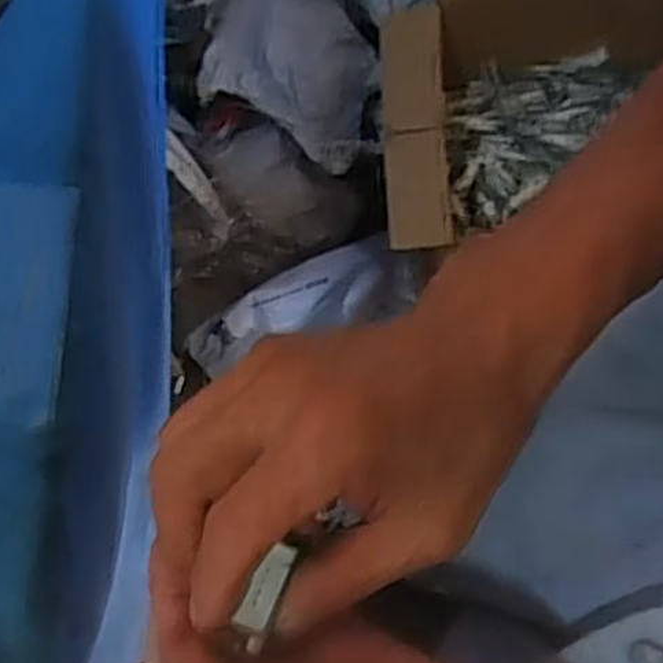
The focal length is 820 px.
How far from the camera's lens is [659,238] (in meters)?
0.325

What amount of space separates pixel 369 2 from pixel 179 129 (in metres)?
0.250

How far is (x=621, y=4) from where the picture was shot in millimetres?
1074

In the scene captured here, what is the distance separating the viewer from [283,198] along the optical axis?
105.0 centimetres

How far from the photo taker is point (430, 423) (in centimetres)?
26.1

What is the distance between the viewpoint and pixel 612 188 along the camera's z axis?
1.050ft

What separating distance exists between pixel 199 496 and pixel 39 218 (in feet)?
0.593

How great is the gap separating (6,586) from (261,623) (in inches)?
4.31

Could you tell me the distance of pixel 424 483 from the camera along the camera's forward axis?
0.261 meters

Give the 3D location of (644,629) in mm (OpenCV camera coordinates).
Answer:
(112, 110, 304)

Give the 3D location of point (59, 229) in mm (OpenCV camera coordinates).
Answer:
(-125, -44, 376)

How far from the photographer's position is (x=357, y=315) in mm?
1057

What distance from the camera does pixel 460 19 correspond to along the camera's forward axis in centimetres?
102.3

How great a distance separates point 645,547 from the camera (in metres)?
0.330

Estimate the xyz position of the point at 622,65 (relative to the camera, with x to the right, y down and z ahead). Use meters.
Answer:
(0.324, -0.290, 1.123)

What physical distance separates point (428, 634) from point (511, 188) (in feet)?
2.560
